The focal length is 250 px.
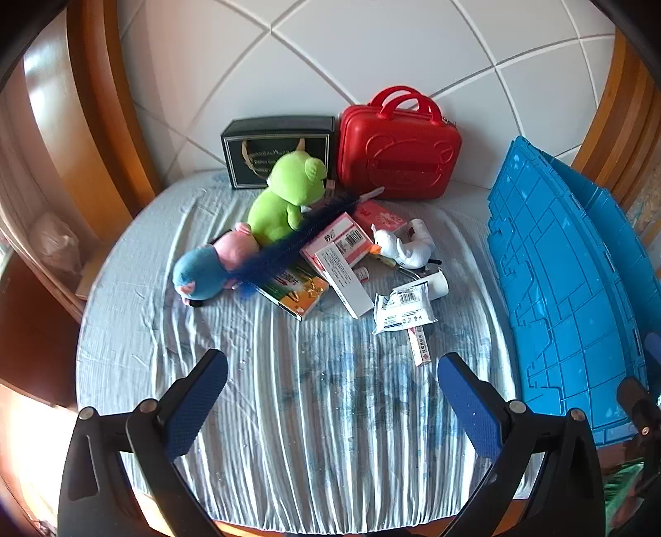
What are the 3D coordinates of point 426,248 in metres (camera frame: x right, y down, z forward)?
(0.195, -0.062, 0.489)

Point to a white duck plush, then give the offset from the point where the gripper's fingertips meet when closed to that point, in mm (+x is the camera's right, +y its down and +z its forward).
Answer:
[405, 246], offset (145, -97, 341)

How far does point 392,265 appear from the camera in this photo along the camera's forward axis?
0.52m

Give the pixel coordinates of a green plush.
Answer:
(289, 194)

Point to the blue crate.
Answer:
(570, 289)

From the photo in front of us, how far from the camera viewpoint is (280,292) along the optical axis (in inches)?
18.25

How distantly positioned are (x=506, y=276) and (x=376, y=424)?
39.7 cm

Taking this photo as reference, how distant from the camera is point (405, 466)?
31.3cm

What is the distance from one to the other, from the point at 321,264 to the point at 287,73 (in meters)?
0.52

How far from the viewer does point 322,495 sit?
0.930 feet

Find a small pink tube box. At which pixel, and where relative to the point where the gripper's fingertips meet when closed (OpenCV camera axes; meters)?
[421,345], offset (0.160, 0.083, 0.285)

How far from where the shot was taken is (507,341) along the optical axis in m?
0.43

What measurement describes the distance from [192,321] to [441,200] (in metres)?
0.72

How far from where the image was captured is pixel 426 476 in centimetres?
30.1

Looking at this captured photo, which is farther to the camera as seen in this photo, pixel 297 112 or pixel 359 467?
pixel 297 112

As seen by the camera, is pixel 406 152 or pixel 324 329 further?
pixel 406 152

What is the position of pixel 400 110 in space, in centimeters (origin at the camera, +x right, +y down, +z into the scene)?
(16.9, -40.2, 49.3)

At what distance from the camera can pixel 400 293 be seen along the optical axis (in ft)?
1.43

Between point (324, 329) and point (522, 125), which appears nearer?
point (324, 329)

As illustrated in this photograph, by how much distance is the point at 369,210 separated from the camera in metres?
0.55

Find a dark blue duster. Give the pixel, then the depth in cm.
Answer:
(298, 240), 46.0 cm

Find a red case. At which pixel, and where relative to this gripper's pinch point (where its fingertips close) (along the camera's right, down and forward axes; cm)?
(397, 149), offset (15.3, -32.9, 38.0)

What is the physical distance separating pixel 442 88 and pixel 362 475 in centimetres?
89.4
